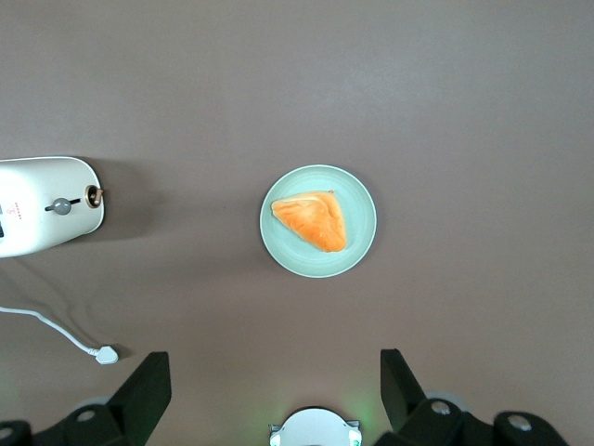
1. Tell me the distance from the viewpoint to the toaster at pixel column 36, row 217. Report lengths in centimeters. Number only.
48.4
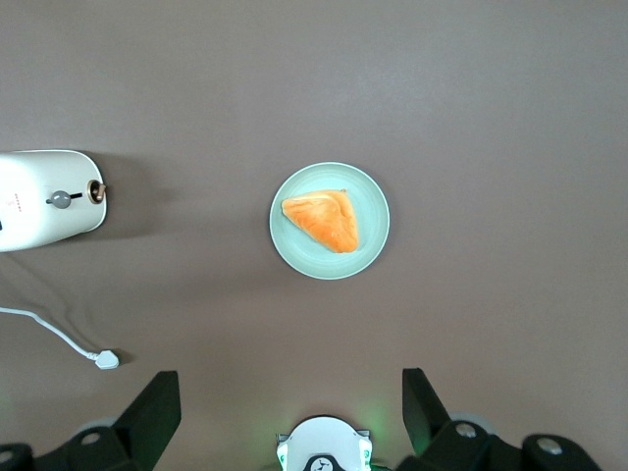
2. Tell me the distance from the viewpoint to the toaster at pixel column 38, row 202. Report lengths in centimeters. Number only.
49.0
